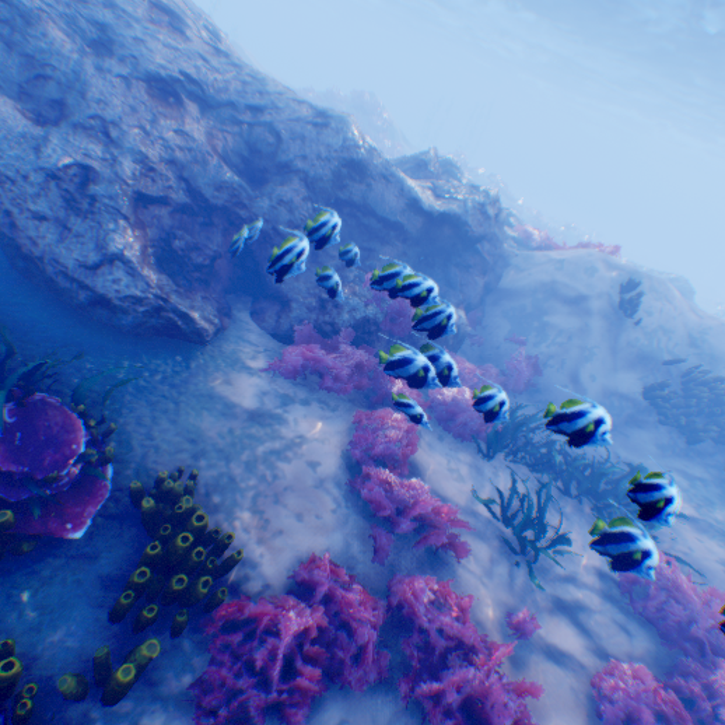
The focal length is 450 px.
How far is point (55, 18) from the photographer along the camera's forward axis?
6930mm

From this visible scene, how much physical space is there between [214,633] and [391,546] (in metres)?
2.28

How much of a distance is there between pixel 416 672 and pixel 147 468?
12.1 ft

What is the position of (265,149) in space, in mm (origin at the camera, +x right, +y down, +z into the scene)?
(-1876, -4168, 8773)

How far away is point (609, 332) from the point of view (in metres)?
11.6

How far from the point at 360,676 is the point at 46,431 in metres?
3.91

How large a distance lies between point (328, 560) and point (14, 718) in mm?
2744

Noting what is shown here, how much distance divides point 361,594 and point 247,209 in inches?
253

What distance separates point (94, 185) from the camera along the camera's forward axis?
254 inches

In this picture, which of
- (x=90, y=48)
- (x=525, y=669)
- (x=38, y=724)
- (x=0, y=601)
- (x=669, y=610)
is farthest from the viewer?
(x=90, y=48)

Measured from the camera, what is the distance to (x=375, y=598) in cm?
517

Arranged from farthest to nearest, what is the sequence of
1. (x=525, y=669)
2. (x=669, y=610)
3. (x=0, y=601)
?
(x=669, y=610) > (x=525, y=669) > (x=0, y=601)

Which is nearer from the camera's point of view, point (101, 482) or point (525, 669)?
point (101, 482)

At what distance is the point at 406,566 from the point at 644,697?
3121 mm

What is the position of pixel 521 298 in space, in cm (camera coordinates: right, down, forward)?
(446, -179, 1228)

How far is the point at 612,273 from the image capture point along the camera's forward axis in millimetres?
12155

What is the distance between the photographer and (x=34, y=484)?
418cm

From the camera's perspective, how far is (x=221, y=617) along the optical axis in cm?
457

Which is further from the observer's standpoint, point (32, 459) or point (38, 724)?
point (32, 459)

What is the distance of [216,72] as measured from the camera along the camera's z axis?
8.77m

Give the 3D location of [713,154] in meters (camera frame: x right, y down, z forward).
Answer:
(42.79, -25.37, 52.23)

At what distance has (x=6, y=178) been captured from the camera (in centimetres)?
600
